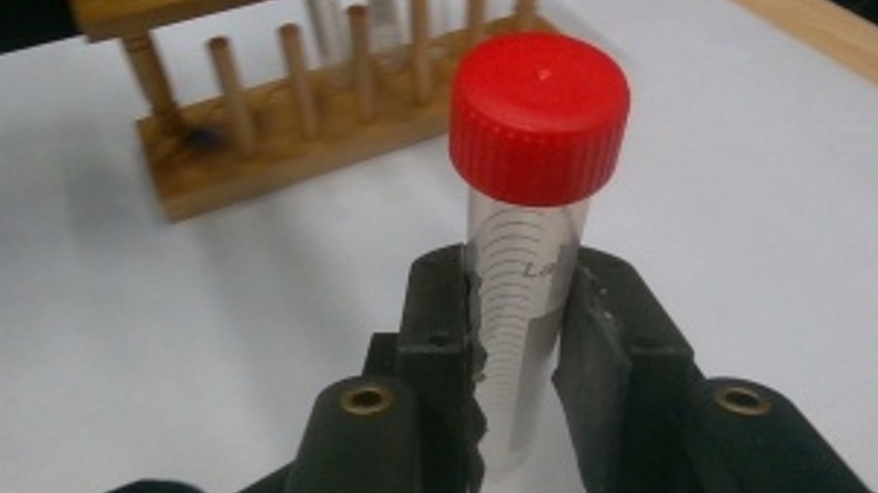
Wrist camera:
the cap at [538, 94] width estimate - 17 mm.
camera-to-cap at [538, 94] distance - 63 mm.
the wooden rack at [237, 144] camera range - 296 mm.
